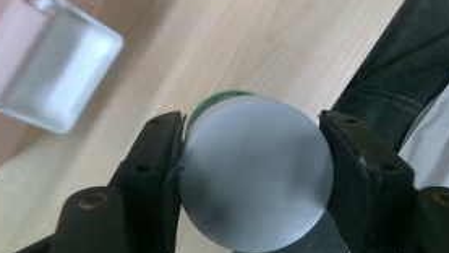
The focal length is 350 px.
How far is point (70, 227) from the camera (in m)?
0.061
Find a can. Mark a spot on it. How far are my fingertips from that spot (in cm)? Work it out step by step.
Where the fingertips would meet: at (247, 140), depth ≈ 11.4 cm
Can: at (252, 171), depth ≈ 9.0 cm
Ahead = object depth − fingertip depth = 9.0 − 11.4 = -2.4 cm
Right of the fingertips ≈ -0.1 cm
Down from the fingertips ≈ 0.6 cm
Distance = √(ahead² + right² + down²) = √((-2.4)² + (-0.1)² + 0.6²) = 2.5 cm
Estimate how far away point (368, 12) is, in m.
0.264
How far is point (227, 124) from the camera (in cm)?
8.9
